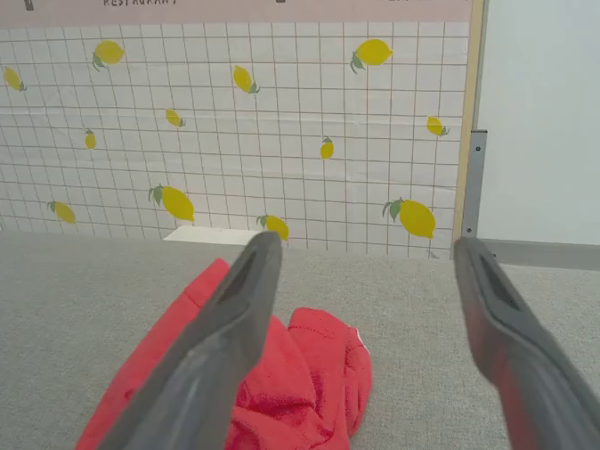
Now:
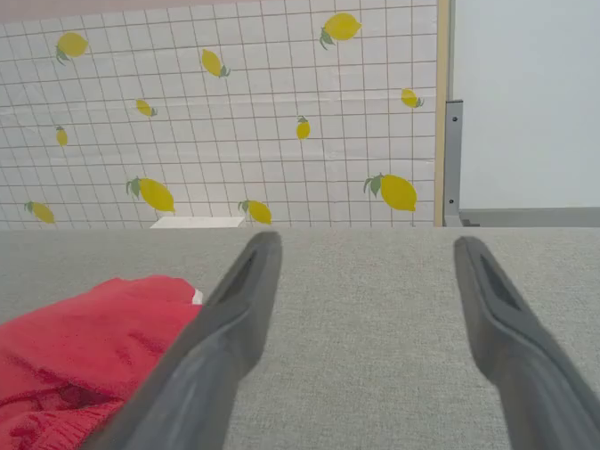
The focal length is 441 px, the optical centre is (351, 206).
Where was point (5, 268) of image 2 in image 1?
[31, 272]
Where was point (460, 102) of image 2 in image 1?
[484, 133]
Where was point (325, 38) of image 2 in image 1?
[356, 62]
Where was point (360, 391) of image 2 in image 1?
[382, 432]
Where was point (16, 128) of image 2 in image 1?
[47, 129]
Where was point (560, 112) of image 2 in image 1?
[585, 149]
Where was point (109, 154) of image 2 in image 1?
[134, 160]
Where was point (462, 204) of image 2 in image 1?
[479, 234]
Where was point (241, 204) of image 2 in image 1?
[260, 218]
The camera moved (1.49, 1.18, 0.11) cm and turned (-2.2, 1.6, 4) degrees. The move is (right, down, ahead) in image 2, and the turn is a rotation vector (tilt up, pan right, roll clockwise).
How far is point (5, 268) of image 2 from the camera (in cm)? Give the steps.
Same point in image 1: (31, 272)
Lens distortion: too large to triangulate
Depth ≈ 44.6 cm
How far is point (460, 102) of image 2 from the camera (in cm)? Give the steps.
Same point in image 1: (484, 133)
Lens distortion: small
With the camera's turn undone = (484, 133) rotated by (2.2, -1.6, -4) degrees = (466, 107)
Shift in x = 466 − 460 = 6 px, too small to triangulate
Depth ≈ 99.2 cm
